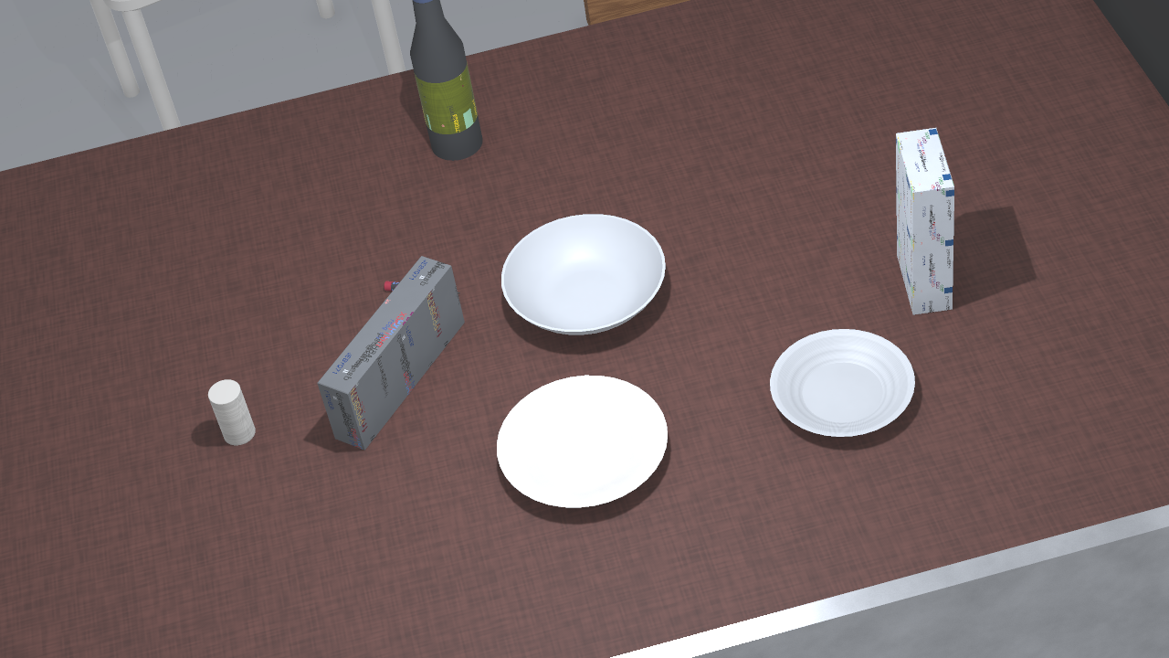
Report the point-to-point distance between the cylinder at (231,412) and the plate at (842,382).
0.61 m
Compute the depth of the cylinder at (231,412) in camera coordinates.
2.02 m
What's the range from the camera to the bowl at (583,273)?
2.16 m
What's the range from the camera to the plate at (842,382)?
2.01 m
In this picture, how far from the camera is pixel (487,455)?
2.00 m
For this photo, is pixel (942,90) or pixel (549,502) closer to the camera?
pixel (549,502)
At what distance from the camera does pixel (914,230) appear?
1.98 m
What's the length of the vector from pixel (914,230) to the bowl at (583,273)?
0.37 m
